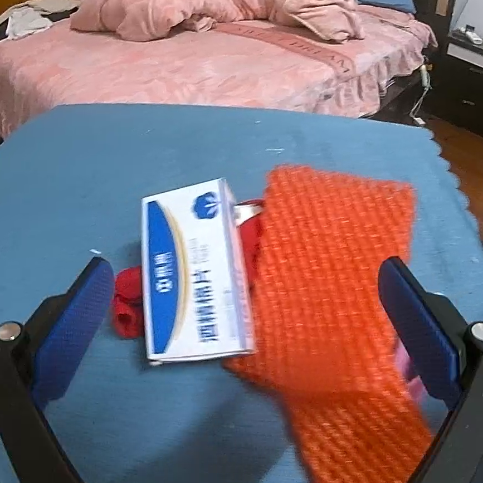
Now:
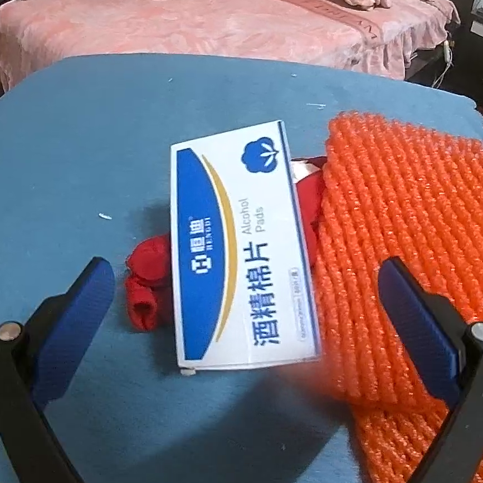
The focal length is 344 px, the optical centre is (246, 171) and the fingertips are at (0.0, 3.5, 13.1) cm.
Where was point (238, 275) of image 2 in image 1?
[188, 293]
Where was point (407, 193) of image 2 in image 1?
[329, 229]
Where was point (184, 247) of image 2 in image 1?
[152, 273]
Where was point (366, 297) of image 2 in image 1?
[293, 310]
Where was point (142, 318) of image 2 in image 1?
[124, 327]
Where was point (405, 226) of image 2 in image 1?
[326, 255]
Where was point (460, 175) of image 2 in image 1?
[375, 213]
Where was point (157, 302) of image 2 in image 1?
[135, 314]
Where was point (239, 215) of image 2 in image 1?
[190, 250]
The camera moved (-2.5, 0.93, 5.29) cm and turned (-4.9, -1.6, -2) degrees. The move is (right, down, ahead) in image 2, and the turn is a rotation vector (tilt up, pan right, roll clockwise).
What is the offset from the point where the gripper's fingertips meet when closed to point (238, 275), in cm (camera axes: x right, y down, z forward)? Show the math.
Same point in image 1: (188, 293)
Lens distortion: too large to triangulate
Depth ~ 13.0 cm
Right of the camera ~ -0.3 cm
Down from the camera ~ 4.1 cm
From the fingertips = (right, down, depth) - fingertips = (-0.3, 4.1, 13.0) - (0.0, 3.5, 13.1) = (-0.3, 0.6, -0.1) cm
Between the fingers? yes
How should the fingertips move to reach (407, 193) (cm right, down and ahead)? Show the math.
Same point in image 1: (329, 229)
Lens distortion: too large to triangulate
Depth ~ 16.0 cm
Right of the camera ~ 8.2 cm
Down from the camera ~ 1.1 cm
From the fingertips = (right, down, depth) - fingertips = (8.2, 1.1, 16.0) - (0.0, 3.5, 13.1) = (8.2, -2.4, 2.9) cm
Between the fingers? no
